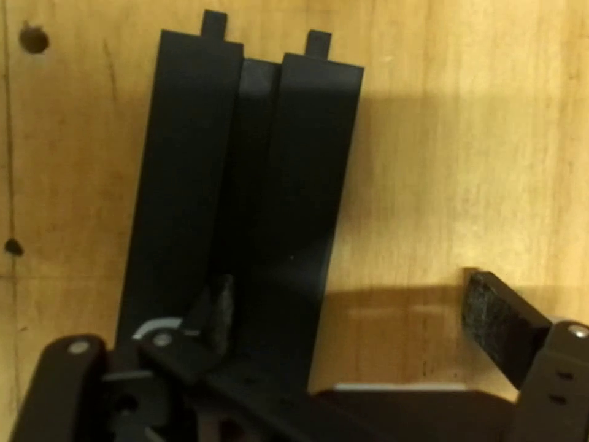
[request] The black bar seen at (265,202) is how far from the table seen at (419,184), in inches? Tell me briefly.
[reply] The table seen at (419,184) and the black bar seen at (265,202) are 2.2 in apart.
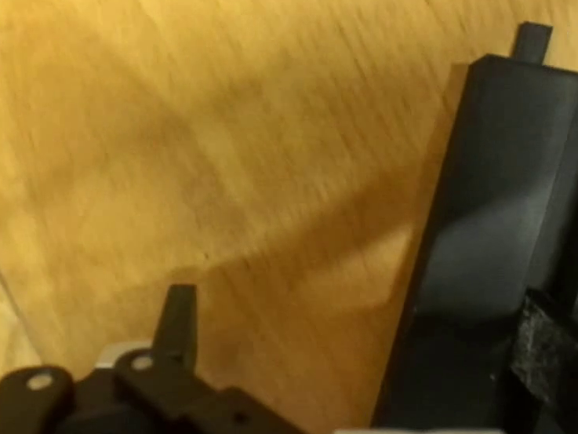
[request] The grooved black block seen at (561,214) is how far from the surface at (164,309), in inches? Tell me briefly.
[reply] The surface at (164,309) and the grooved black block seen at (561,214) are 4.1 in apart.
